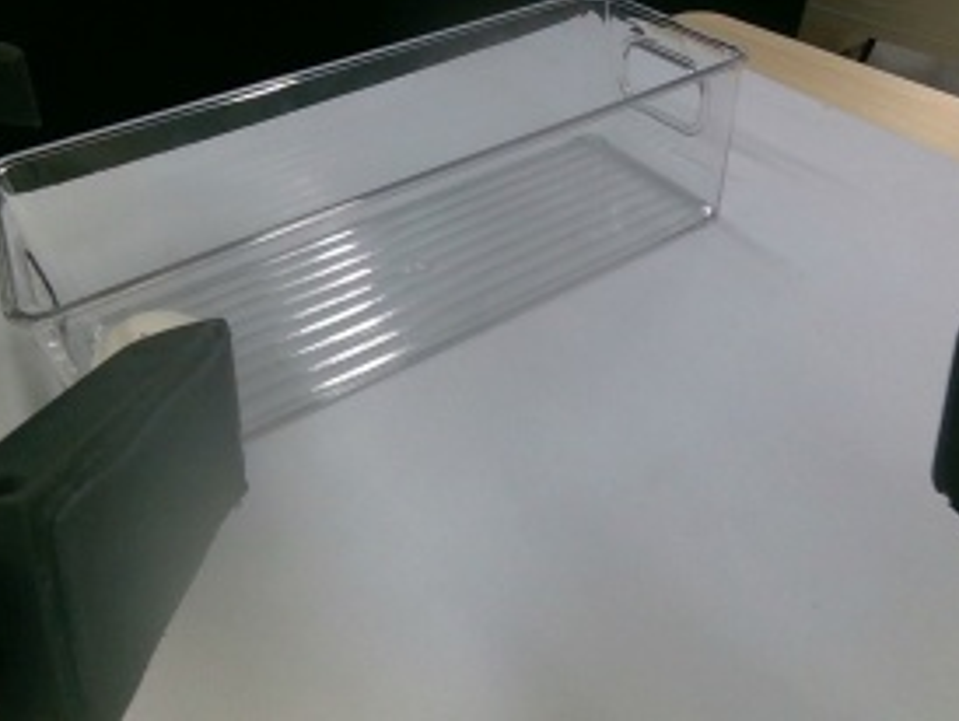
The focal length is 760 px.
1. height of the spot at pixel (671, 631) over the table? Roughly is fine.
It's 0 cm up.
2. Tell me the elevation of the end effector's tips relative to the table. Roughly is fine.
I'd estimate 11 cm.
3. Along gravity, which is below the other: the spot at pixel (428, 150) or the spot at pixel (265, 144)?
It's the spot at pixel (428, 150).
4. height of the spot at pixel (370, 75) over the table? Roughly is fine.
Its height is 7 cm.
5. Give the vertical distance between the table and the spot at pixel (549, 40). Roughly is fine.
Its height is 6 cm.
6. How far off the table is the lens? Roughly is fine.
It's 19 cm up.
